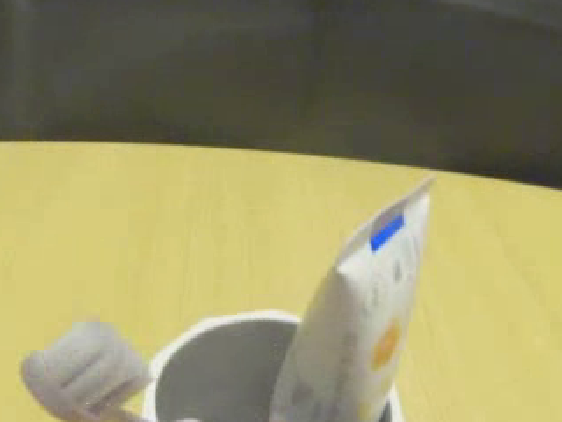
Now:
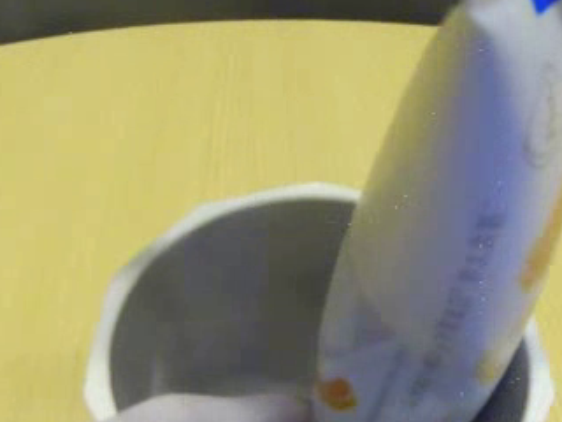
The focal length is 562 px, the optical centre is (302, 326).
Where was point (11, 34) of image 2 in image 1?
[15, 130]
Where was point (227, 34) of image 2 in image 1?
[203, 159]
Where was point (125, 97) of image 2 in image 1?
[118, 211]
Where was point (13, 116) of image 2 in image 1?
[23, 214]
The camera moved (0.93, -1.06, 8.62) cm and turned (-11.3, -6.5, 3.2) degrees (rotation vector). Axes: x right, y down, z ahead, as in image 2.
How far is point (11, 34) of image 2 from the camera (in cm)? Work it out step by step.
In image 1: (15, 130)
Lens distortion: too large to triangulate
Estimated depth ~ 44.8 cm
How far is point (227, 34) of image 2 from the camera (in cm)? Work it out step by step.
In image 1: (203, 159)
Lens distortion: too large to triangulate
Estimated depth ~ 40.4 cm
